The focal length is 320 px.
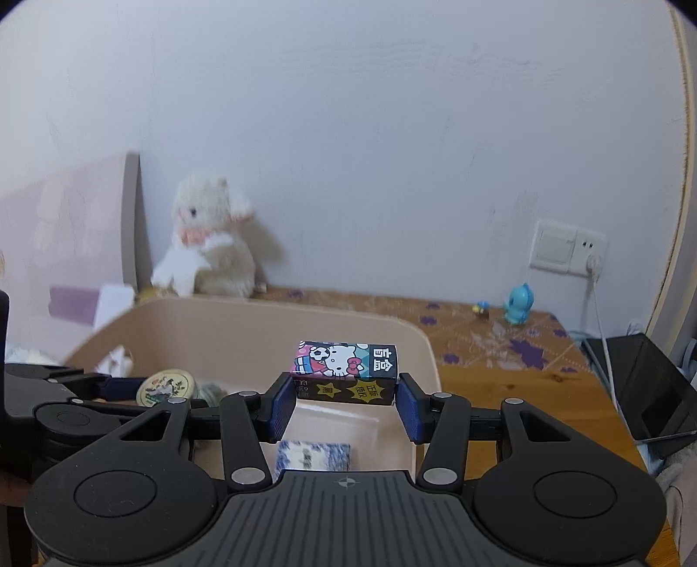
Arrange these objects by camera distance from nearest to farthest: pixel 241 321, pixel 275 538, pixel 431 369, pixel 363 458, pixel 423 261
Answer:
pixel 275 538
pixel 431 369
pixel 363 458
pixel 241 321
pixel 423 261

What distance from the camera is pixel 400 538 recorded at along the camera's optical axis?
4.2 centimetres

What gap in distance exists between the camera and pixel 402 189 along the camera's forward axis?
0.51 m

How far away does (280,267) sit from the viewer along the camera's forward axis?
1.978 feet

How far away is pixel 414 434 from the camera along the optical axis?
0.322 ft

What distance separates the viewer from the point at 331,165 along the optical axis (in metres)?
0.51

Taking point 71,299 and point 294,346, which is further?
point 71,299

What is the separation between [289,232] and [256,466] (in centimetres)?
54.3

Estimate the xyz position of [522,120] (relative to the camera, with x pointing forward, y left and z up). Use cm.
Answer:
(41.9, -28.9, 31.3)

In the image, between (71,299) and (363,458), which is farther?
(71,299)

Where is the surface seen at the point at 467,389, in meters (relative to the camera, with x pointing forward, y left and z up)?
(0.375, -0.146, -0.100)

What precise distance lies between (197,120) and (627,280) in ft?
3.04

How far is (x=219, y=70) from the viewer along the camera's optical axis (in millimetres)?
437

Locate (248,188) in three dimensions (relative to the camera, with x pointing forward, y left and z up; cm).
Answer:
(54.0, 18.2, 21.6)

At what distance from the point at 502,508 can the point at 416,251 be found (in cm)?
53.5

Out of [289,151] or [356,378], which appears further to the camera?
[289,151]

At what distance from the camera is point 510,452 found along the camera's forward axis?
2.58 inches

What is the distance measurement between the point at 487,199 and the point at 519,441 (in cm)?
51.7

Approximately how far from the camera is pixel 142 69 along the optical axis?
43.2 centimetres

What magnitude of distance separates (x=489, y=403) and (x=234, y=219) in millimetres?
453

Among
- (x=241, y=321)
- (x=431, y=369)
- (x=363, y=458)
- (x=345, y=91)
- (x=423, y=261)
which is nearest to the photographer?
(x=431, y=369)

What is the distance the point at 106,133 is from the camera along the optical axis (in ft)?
1.64

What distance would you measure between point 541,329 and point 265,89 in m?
0.64
